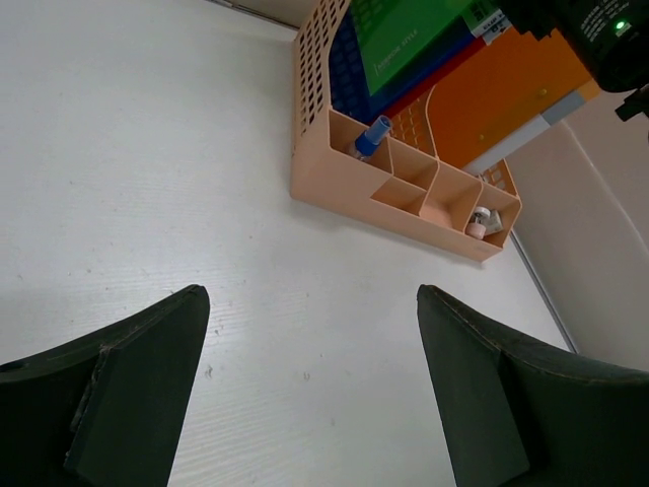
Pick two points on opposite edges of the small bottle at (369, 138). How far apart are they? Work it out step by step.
Real span: about 5.3 cm
Opposite edges: (354, 157), (387, 117)
Span in the image = sqrt((387 - 354)^2 + (157 - 117)^2) = 52 px
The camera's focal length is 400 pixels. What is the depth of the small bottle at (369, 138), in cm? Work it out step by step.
Distance = focal length * real span / span in the image = 400 * 5.3 / 52 = 40.8 cm
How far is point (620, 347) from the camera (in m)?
0.634
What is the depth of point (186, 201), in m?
0.388
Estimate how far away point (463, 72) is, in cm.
54.9
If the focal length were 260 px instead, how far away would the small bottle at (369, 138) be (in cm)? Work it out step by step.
Distance = focal length * real span / span in the image = 260 * 5.3 / 52 = 26.5 cm
